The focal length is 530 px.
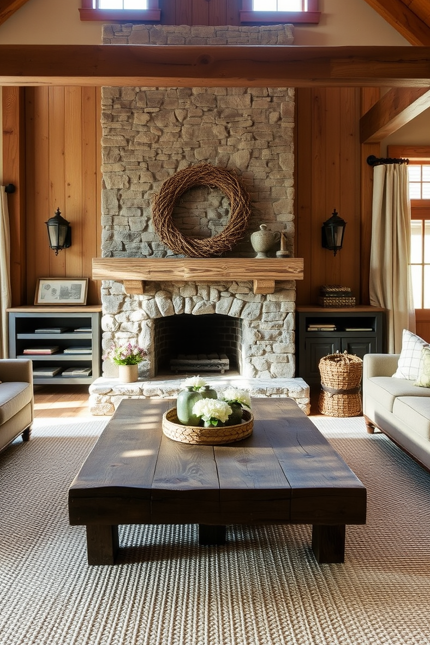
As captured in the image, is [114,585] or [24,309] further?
[24,309]

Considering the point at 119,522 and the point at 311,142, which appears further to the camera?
the point at 311,142

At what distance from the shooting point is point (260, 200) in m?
5.01

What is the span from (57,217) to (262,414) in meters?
3.31

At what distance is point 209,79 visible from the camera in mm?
3553

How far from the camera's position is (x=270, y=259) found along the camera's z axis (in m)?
4.77

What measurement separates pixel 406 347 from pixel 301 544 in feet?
6.43

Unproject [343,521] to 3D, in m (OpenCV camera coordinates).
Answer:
(0.51, 0.78, 2.15)

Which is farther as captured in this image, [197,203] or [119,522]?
[197,203]

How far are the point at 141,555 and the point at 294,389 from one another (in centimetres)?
259

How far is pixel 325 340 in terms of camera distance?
5080 millimetres

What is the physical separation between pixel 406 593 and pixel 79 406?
11.5 ft

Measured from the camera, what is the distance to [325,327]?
16.7ft

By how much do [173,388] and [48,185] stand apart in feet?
8.60

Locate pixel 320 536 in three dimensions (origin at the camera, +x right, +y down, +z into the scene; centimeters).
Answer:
(45, 91, 234)

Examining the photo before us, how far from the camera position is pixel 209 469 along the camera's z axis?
232 centimetres

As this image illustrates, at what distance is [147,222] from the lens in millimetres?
5012

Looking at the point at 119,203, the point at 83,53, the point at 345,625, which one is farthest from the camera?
the point at 119,203

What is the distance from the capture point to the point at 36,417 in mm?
4628

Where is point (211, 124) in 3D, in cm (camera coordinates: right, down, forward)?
(-3, -189, 497)

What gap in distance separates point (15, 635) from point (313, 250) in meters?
4.51

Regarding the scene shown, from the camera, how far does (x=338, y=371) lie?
14.9 ft

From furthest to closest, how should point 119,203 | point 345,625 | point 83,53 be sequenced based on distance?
point 119,203 > point 83,53 > point 345,625
